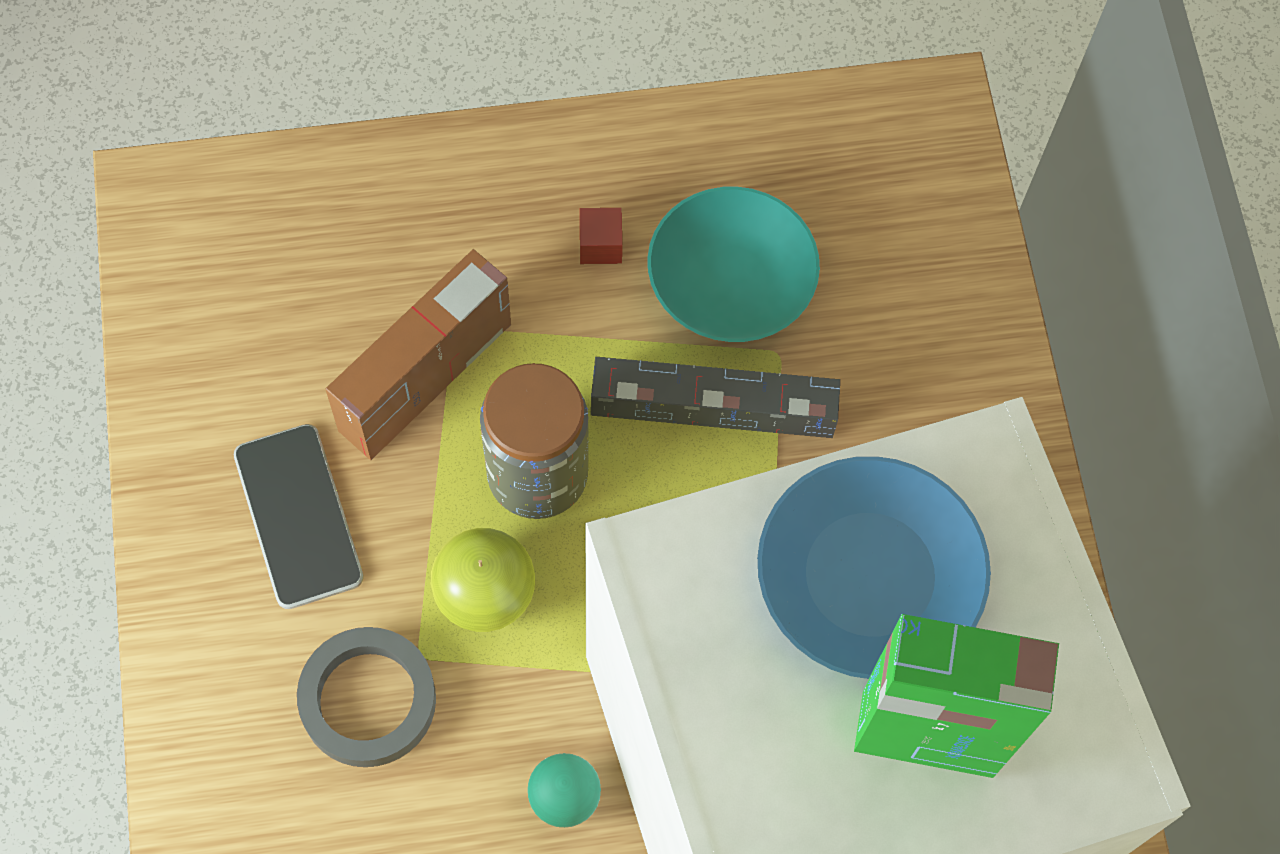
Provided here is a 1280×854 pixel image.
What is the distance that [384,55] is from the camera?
2.915 m

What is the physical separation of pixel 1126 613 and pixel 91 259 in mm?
1495

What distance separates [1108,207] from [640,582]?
78.7 cm

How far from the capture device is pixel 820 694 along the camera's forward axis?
1314 millimetres

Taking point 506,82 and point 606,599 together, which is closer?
point 606,599

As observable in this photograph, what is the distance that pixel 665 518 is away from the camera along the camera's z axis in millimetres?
1355

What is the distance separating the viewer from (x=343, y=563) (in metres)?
1.678

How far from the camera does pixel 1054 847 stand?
4.207 ft

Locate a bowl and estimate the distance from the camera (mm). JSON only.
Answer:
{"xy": [733, 264], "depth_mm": 1790}

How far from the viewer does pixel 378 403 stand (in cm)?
164.2

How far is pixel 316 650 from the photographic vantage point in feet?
5.363

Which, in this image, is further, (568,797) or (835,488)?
(568,797)

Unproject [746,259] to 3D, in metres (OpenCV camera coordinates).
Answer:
(0.092, -0.145, 1.792)

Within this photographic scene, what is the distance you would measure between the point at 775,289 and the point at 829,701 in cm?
55.3

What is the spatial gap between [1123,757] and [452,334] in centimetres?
65.0

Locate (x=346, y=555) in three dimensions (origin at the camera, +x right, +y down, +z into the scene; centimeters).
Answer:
(-23.9, 10.5, 168.0)

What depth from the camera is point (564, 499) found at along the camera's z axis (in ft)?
5.489

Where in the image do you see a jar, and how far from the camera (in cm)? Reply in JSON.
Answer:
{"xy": [535, 440], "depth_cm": 157.4}

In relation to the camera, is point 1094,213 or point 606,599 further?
point 1094,213
